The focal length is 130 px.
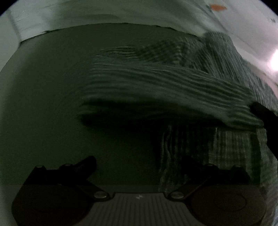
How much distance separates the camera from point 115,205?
51 mm

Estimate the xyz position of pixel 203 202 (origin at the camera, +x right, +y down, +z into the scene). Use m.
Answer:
(0.031, 0.041, 0.047)

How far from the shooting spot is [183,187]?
0.210ft

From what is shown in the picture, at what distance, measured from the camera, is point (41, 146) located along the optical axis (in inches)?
5.21

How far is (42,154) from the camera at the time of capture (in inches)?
5.08

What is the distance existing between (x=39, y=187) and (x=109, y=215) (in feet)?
0.15

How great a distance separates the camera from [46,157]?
0.13 m

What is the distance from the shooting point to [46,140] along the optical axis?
0.14 meters

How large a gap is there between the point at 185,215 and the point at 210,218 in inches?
0.46

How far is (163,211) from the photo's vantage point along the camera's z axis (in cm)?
4.7

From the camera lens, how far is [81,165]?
92 millimetres

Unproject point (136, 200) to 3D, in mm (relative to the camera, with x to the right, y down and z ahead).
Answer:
(-1, 40, 55)

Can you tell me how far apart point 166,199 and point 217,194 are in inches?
1.12

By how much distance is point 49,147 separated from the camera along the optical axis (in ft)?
0.45

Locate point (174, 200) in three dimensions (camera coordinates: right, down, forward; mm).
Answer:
(18, 41, 54)
